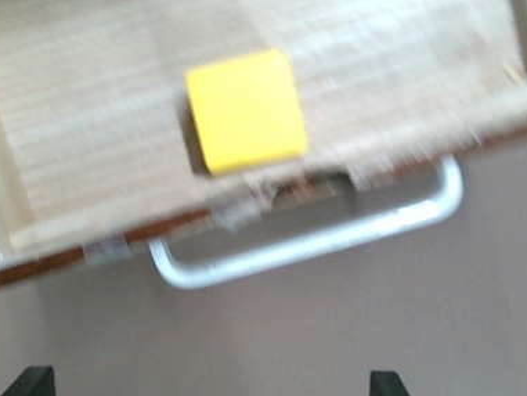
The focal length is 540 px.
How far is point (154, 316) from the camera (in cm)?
43.7
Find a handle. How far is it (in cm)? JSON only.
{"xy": [435, 208], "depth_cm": 28.7}
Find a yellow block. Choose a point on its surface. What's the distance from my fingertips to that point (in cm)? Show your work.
Where the fingertips would meet: pixel (217, 384), depth: about 16.4 cm
Yellow block: pixel (244, 97), depth: about 26.0 cm
Ahead = object depth - fingertip depth = 26.0 - 16.4 = 9.6 cm
Right of the fingertips: about 0.7 cm
Down from the fingertips: about -10.4 cm
Straight-line distance = sqrt(ahead^2 + right^2 + down^2) = sqrt(9.6^2 + 0.7^2 + (-10.4)^2) = 14.2 cm
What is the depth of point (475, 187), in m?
0.430
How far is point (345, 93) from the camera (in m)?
0.307
